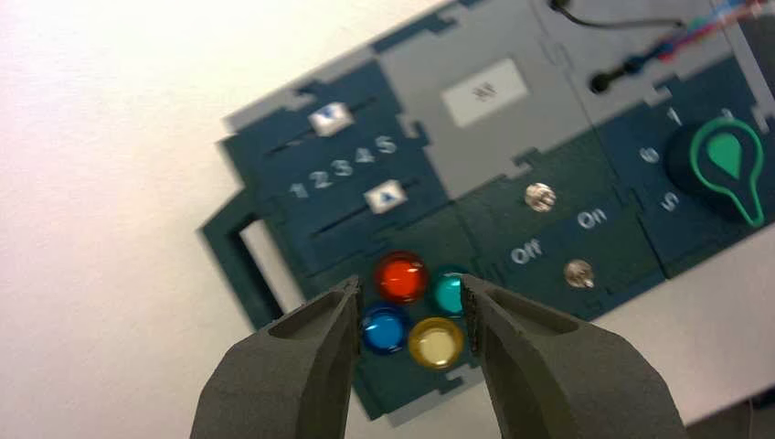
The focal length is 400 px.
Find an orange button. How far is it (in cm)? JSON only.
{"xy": [402, 273], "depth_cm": 23.2}
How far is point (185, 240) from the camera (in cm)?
32.2
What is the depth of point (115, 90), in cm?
31.5
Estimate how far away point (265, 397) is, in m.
0.07
